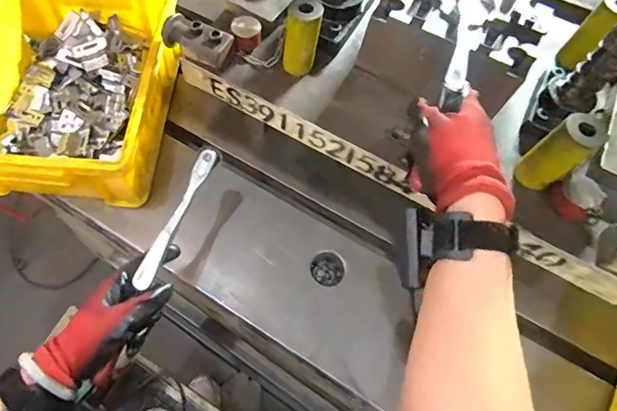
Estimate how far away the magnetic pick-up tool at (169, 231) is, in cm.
47.4
